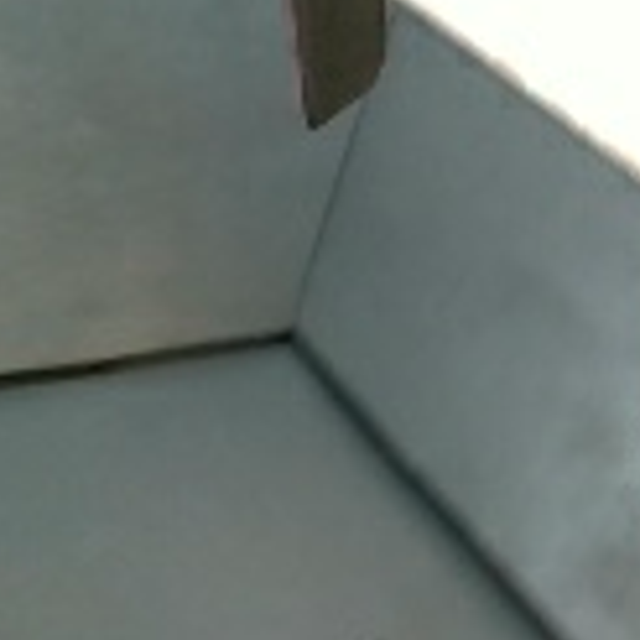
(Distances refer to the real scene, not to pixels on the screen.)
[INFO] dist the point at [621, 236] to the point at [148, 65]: 11.2 in
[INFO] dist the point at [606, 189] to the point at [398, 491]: 7.6 in
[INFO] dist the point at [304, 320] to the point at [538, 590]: 8.0 in
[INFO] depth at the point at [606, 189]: 19.4 in
